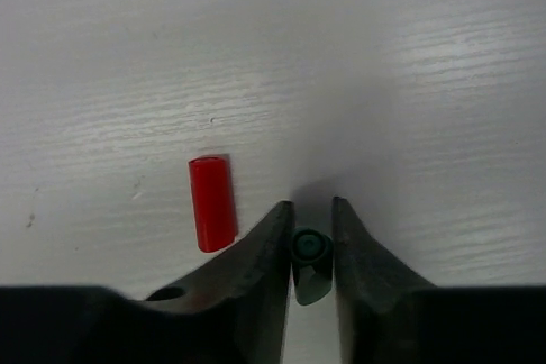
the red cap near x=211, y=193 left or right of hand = left
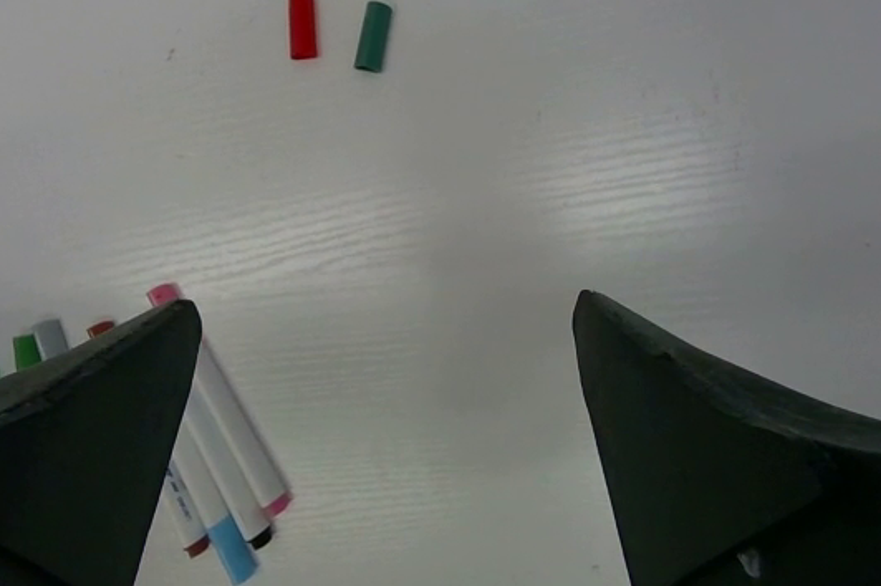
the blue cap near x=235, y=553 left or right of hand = left
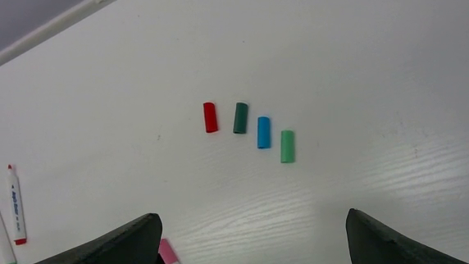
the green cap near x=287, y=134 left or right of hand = right
